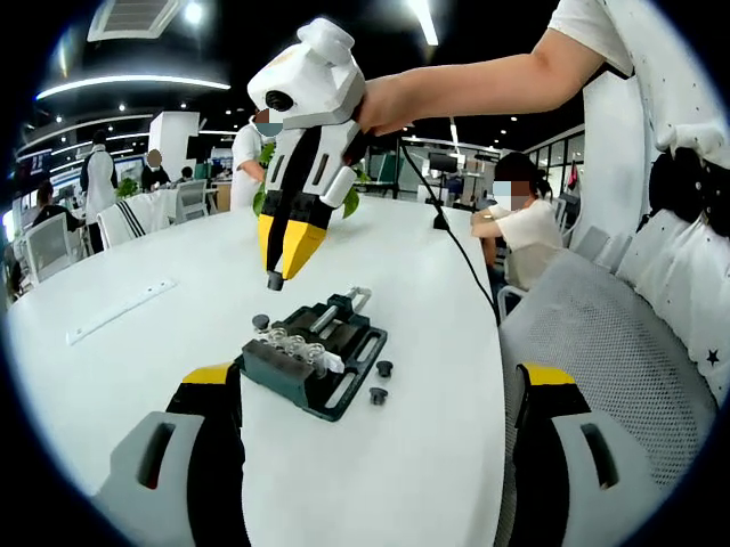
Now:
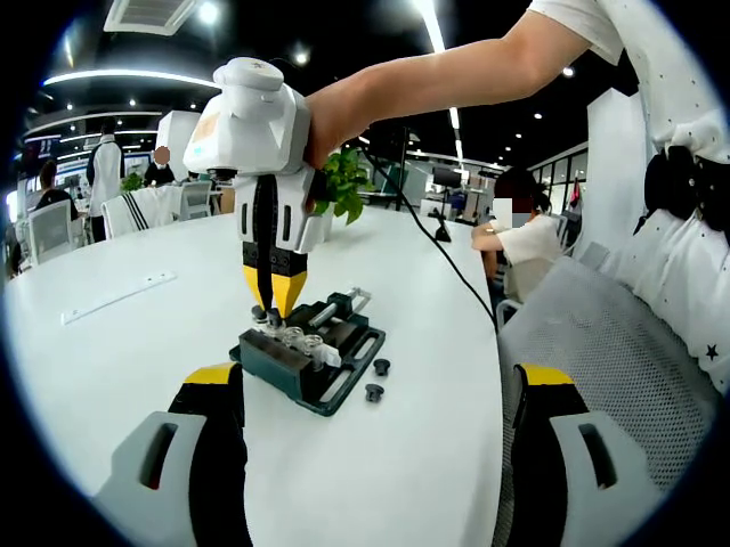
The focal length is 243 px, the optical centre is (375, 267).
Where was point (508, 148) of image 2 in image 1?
[503, 131]
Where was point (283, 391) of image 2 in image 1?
[290, 399]
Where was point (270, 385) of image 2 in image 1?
[276, 394]
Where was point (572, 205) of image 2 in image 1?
[570, 188]
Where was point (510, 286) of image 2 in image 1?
[510, 272]
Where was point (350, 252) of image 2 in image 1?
[349, 246]
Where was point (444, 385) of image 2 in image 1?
[446, 384]
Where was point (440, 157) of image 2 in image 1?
[436, 142]
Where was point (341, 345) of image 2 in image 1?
[343, 349]
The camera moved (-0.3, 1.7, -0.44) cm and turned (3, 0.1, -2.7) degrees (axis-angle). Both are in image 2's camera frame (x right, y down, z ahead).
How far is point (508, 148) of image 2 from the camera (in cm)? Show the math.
In image 1: (503, 131)
Lens distortion: too large to triangulate
Depth by eye: about 477.4 cm
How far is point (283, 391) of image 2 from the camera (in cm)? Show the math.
In image 1: (290, 399)
Lens distortion: too large to triangulate
Depth by eye: about 19.9 cm
